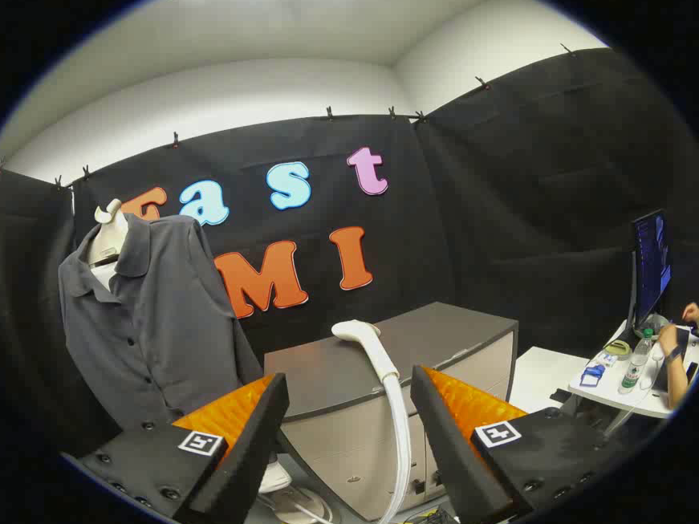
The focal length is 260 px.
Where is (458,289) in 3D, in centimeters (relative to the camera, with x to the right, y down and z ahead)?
(64.3, 18.1, 144.9)

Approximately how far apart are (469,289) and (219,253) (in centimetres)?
131.9

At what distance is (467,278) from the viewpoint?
1.372 m

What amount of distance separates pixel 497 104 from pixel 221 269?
1.564 m

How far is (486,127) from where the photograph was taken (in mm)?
977

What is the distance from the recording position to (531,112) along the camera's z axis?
72.8 cm

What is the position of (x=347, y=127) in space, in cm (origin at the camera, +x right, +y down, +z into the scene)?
(-0.7, -89.5, 133.6)

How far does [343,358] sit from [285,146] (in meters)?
1.208

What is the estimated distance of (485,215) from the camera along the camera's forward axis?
1160 mm

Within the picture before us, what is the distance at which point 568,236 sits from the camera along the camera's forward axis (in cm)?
78.3

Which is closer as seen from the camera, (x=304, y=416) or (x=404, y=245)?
(x=304, y=416)

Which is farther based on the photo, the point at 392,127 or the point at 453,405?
the point at 392,127

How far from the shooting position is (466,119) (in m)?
1.067

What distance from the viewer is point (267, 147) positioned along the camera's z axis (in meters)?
1.204

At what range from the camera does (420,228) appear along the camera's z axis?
4.663ft

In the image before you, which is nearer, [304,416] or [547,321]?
[304,416]

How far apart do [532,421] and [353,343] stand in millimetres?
599
